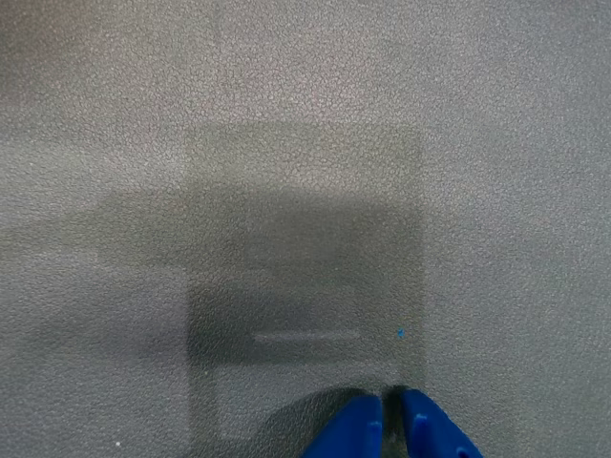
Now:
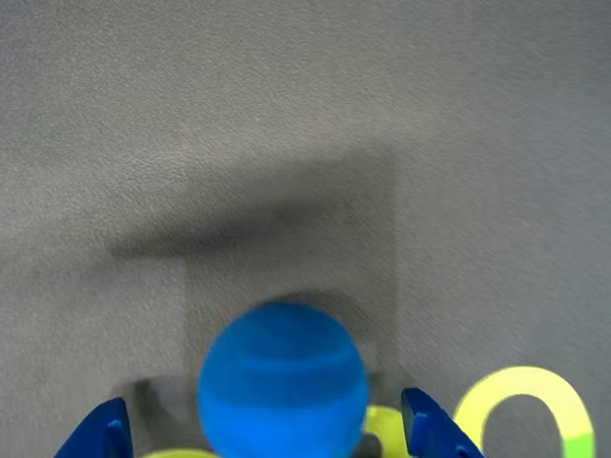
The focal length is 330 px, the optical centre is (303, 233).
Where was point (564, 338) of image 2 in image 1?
out of view
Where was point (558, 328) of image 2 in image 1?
out of view
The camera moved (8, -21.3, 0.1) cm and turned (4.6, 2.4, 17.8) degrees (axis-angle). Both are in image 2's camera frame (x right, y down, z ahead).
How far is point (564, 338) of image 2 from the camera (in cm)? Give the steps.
Same point in image 1: out of view, so can't triangulate
Estimated depth ≈ 11.2 cm
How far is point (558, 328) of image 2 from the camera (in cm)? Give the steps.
Same point in image 1: out of view, so can't triangulate
Estimated depth ≈ 11.2 cm
